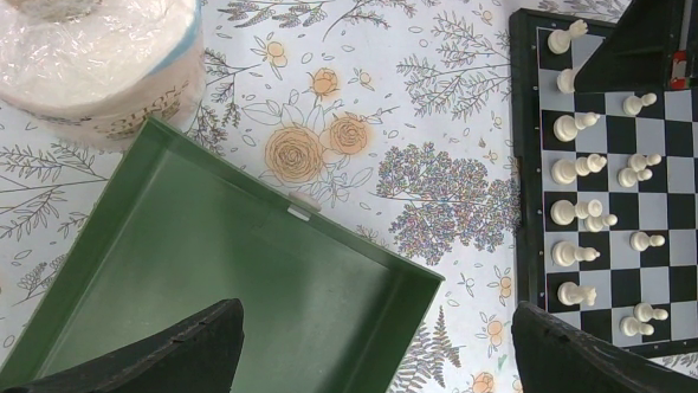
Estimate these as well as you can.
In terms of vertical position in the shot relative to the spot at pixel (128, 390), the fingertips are further up.
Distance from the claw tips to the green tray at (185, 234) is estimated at 18.7 centimetres.
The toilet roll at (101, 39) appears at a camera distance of 17.9 centimetres.
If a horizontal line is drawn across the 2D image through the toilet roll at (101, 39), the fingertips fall below it.
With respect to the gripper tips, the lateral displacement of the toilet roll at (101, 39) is 10.8 centimetres to the left.
